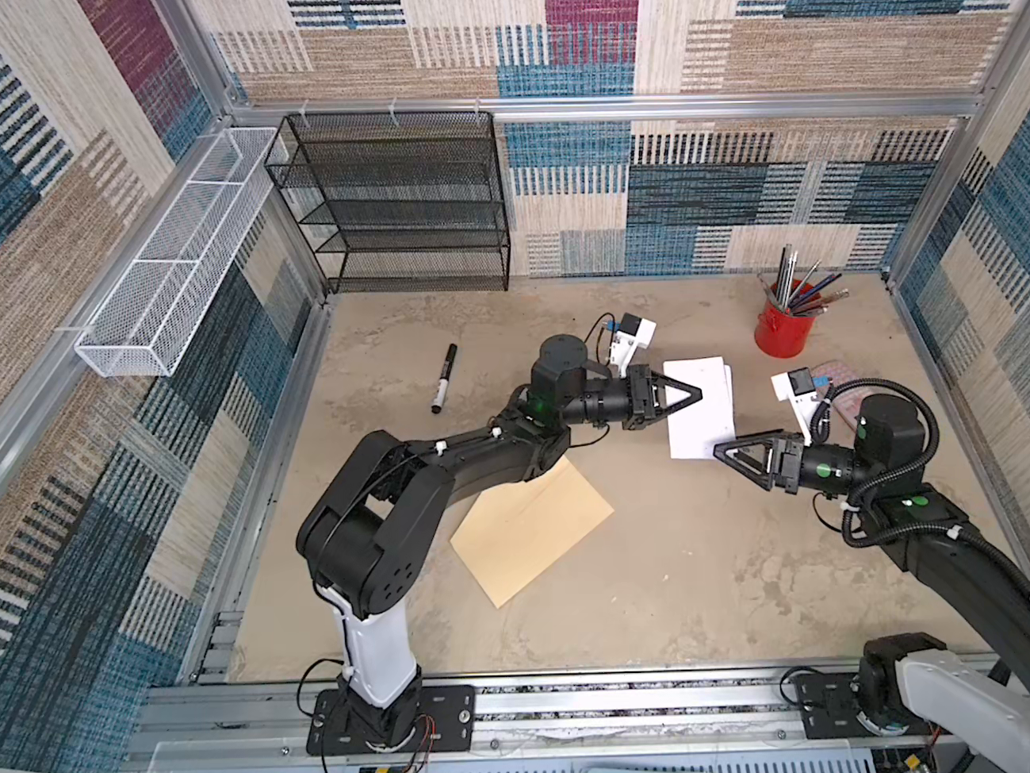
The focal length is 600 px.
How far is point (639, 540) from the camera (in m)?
0.896
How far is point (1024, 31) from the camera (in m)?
0.858
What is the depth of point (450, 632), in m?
0.820
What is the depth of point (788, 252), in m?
1.049
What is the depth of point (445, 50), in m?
0.891
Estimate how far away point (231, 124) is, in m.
0.930
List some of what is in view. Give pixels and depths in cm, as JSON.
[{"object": "pens in red cup", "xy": [798, 294], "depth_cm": 106.9}, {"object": "white mesh wire basket", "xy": [147, 321], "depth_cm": 71.6}, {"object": "black mesh wire shelf", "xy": [380, 195], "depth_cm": 110.9}]
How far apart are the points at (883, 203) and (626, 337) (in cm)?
66.5
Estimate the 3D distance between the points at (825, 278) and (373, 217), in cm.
82.5
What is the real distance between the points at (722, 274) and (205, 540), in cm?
102.5
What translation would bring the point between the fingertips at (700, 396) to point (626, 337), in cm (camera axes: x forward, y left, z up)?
0.6, 9.7, 7.7
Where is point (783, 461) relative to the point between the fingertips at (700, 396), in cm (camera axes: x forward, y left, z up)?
-9.8, -7.6, -6.5
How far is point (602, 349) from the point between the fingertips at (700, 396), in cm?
14.4
